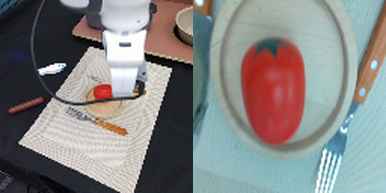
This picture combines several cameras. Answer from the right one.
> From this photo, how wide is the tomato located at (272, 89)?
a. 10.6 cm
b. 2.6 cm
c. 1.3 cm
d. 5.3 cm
d
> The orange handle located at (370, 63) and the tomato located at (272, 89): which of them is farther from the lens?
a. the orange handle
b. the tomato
a
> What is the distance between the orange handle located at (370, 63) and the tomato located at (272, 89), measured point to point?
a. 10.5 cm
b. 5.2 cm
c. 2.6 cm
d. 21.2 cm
a
